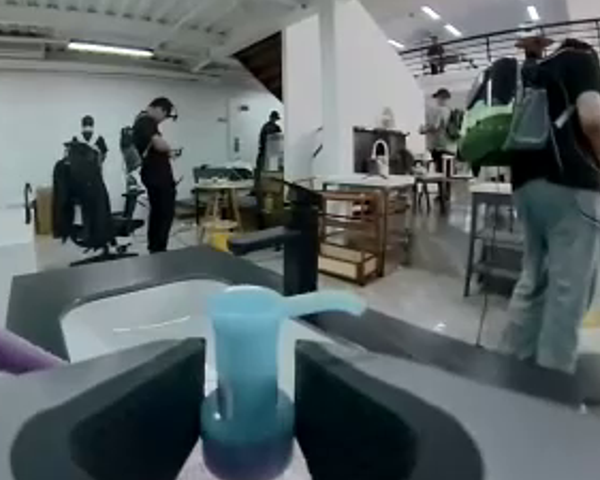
distance camera the spot at pixel (x=124, y=220)
Answer:
245 cm
Give me the depth of the spot at pixel (x=244, y=43).
Answer:
389 cm
Which would the camera see as farther away: the spot at pixel (x=344, y=205) or the spot at pixel (x=402, y=182)?
Answer:
The spot at pixel (x=344, y=205)
At what distance from the camera does the spot at pixel (x=82, y=1) appear?
Answer:
255 cm
